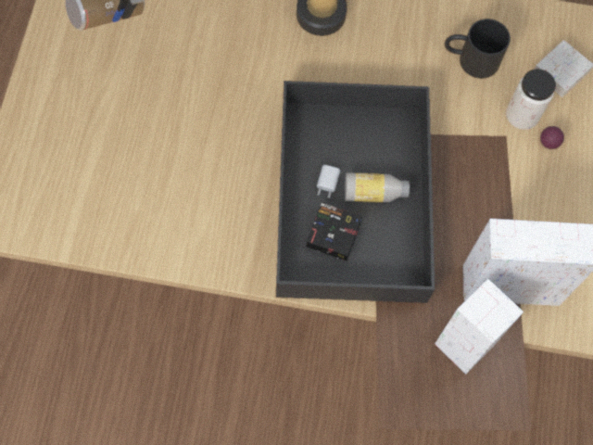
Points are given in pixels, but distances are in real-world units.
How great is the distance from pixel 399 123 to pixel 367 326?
2.275 feet

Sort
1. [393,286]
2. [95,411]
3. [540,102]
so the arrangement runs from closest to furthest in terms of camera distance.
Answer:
[393,286], [540,102], [95,411]

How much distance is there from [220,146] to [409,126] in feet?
1.142

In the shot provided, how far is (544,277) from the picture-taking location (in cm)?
152.1

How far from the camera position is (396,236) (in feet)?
5.535

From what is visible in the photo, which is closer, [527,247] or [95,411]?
[527,247]

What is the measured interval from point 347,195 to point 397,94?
0.708 ft

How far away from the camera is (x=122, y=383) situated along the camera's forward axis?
7.359 feet

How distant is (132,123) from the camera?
1.757m

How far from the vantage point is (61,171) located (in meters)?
1.717

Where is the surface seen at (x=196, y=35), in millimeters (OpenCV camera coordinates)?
(-189, -355, 1831)

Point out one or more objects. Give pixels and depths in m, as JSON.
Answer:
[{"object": "box", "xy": [334, 232], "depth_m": 1.656}]

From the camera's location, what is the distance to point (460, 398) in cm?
158.7

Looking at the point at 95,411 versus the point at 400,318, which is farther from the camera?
the point at 95,411

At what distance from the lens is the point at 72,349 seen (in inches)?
89.31

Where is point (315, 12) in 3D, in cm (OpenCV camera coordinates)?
(3.6, -39.3, 180.4)

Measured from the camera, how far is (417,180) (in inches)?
68.07

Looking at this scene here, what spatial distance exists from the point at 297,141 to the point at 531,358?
0.912 m
